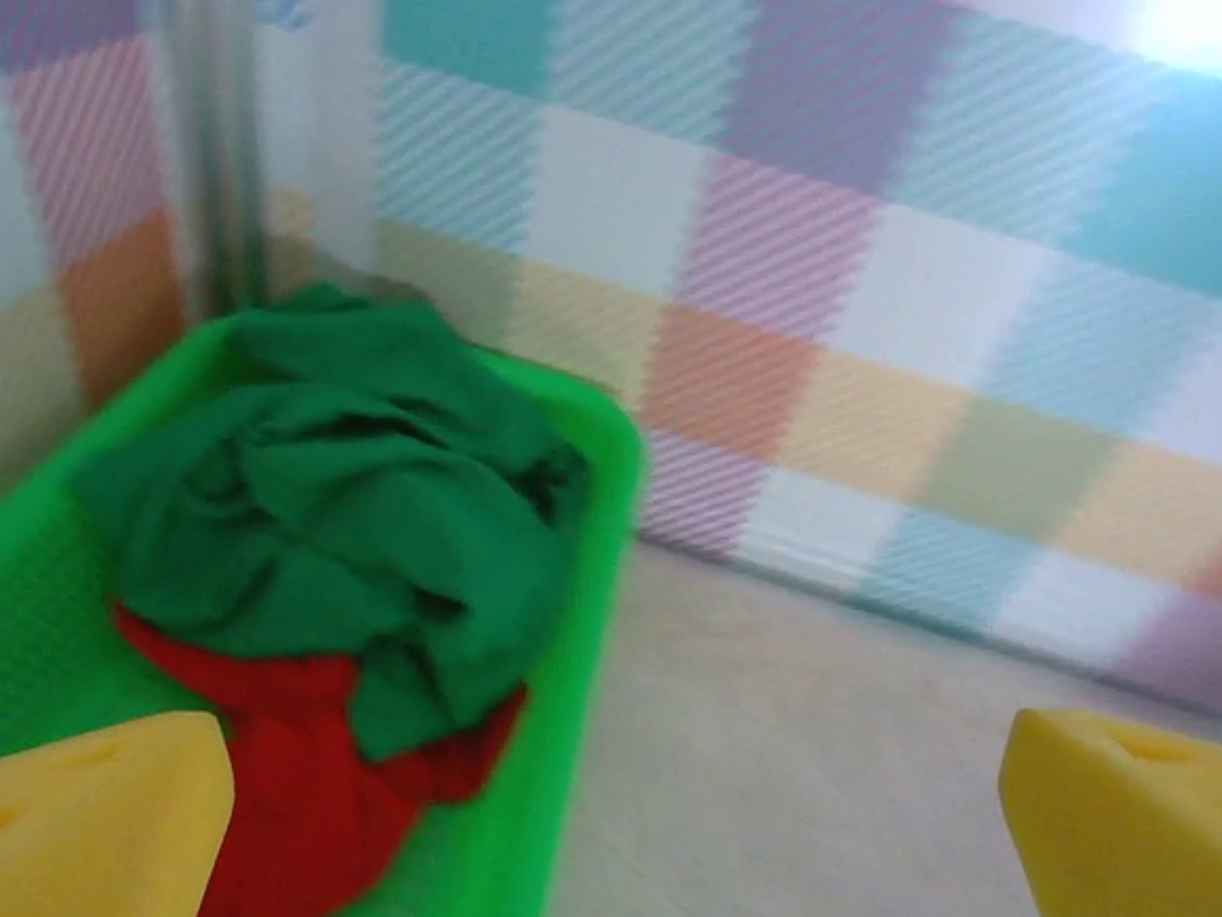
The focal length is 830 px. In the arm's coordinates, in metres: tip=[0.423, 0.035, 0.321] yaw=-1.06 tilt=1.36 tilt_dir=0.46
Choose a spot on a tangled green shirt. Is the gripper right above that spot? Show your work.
Tangled green shirt: at (346, 523)
Going straight down, the gripper lands: below the image
Offset right in the image ~ -0.075 m
Offset up in the image ~ 0.206 m
Image right, in the arm's axes = (cos(yaw), sin(yaw)) = (cos(-1.06), sin(-1.06)) = (0.489, -0.872)
Image up, in the arm's axes = (-sin(yaw), cos(yaw)) = (0.872, 0.489)
Move = offset right * image right + offset up * image up = -0.075 * (0.489, -0.872) + 0.206 * (0.872, 0.489) = (0.143, 0.166) m
Goal = tip + move = (0.423, 0.035) + (0.143, 0.166) = (0.566, 0.201) m
Length of the move = sqrt(0.143**2 + 0.166**2) = 0.219 m
Lined up (within 0.02 m)? 0.219 >= 0.02, so no
